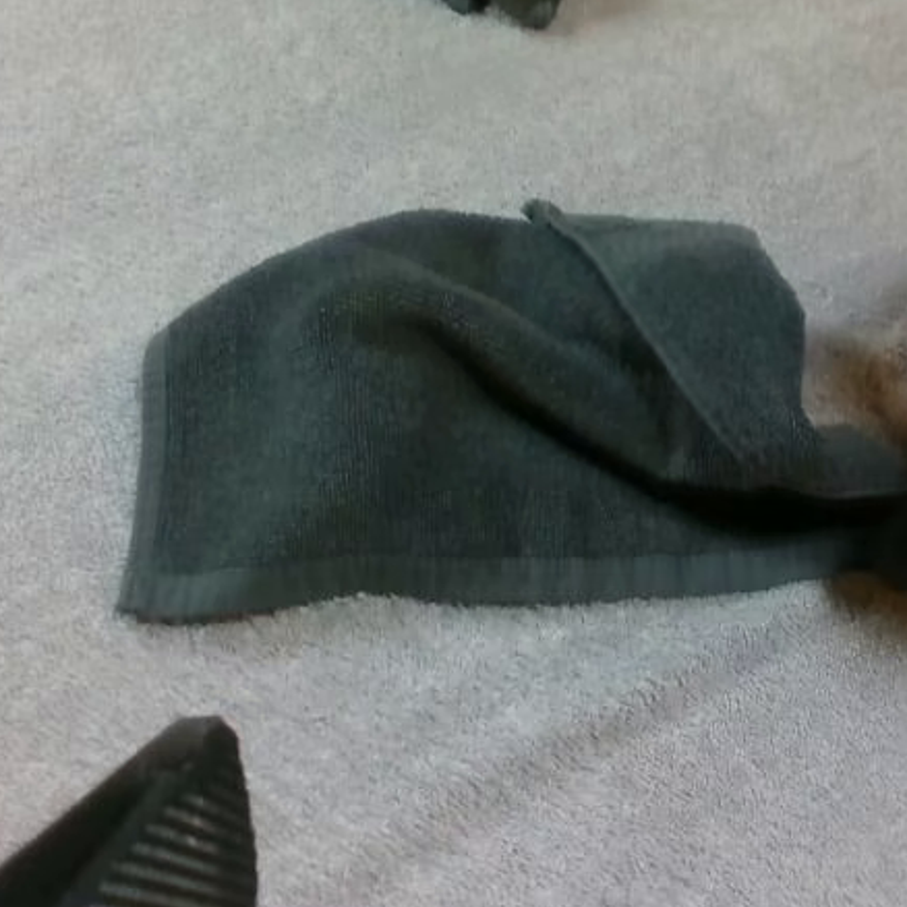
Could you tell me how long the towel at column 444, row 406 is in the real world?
9.0 inches
